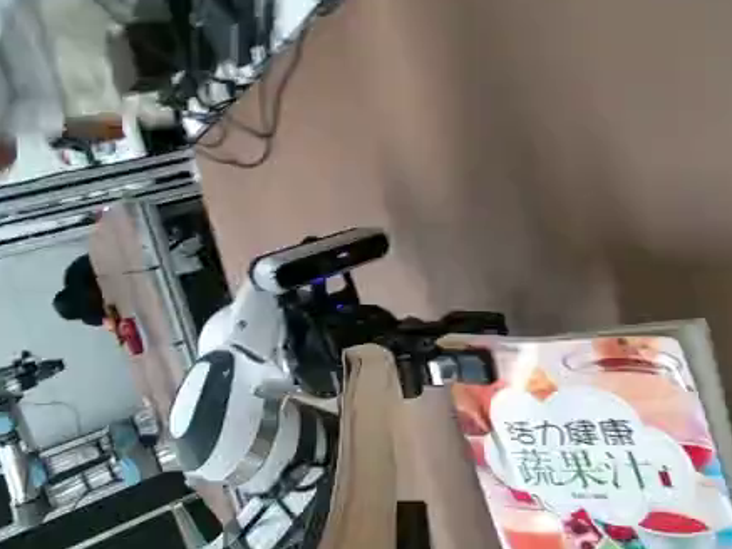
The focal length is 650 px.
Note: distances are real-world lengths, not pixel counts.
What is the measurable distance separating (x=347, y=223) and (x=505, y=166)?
0.315 m

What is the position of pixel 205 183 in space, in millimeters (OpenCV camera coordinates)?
(-318, -182, 1330)

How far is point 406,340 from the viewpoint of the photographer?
0.450 meters

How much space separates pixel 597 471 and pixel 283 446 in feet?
0.742

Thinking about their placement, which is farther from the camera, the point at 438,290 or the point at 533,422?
the point at 438,290

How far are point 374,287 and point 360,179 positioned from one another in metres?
0.130

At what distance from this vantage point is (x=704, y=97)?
0.343 metres

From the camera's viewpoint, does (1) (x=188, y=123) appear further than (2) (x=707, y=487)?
Yes

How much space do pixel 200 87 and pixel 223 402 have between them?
2.619 ft

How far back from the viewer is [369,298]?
79.9 cm

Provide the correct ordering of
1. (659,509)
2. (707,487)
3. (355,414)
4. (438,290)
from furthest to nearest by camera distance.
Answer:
(438,290), (659,509), (707,487), (355,414)

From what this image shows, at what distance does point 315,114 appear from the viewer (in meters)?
0.783

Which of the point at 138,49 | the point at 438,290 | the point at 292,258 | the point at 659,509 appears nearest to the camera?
the point at 659,509

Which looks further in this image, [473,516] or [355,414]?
[473,516]

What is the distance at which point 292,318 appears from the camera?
0.494m

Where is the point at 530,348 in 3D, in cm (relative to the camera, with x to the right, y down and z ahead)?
(9.9, 4.5, 38.3)

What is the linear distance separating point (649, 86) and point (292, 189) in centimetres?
61.1

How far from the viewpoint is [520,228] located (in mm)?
510

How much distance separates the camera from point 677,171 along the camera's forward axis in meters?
0.369

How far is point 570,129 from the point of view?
1.427 feet

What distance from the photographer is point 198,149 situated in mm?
1283

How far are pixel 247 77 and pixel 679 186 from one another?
27.69 inches

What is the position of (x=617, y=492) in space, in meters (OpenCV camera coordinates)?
(0.150, 0.131, 0.372)
